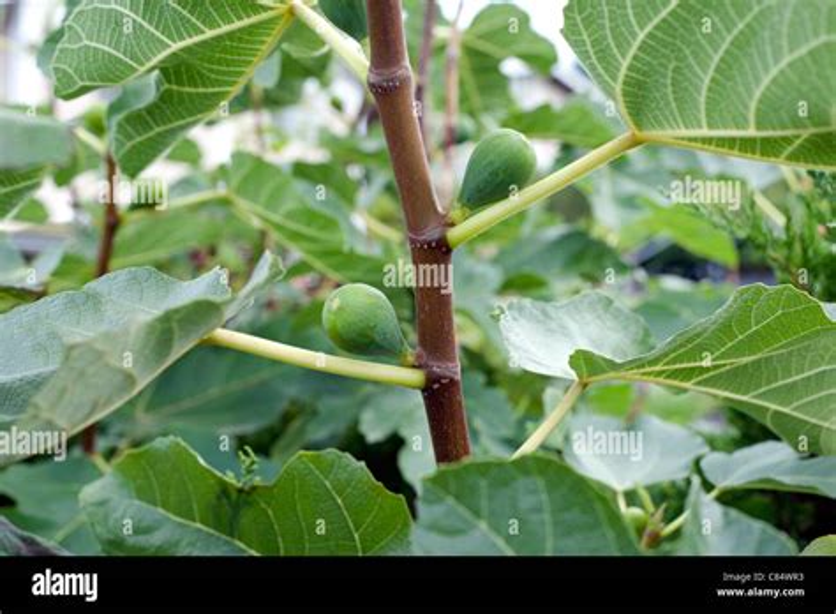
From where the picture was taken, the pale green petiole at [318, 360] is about 25 inches away.
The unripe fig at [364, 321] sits 25 inches from the camera.
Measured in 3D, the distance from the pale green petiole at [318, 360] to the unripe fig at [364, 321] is 1 inch.
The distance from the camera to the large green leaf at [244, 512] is 25 inches.
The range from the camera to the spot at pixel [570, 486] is 22 inches.
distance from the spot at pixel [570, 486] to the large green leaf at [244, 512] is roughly 6 inches
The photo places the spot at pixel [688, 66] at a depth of 26 inches.
